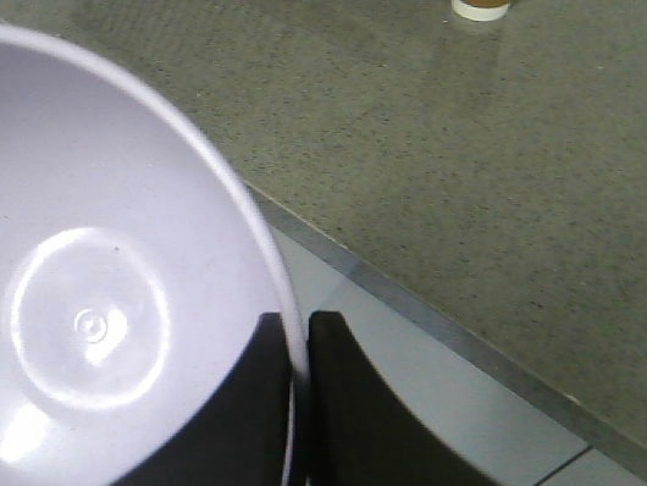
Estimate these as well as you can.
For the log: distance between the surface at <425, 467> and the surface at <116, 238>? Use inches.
4.7 in.
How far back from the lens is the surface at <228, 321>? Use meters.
0.155 m.
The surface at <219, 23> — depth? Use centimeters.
63.1 cm.
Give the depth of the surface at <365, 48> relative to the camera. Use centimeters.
60.3 cm.
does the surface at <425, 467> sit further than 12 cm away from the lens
No.
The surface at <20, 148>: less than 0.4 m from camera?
Yes.
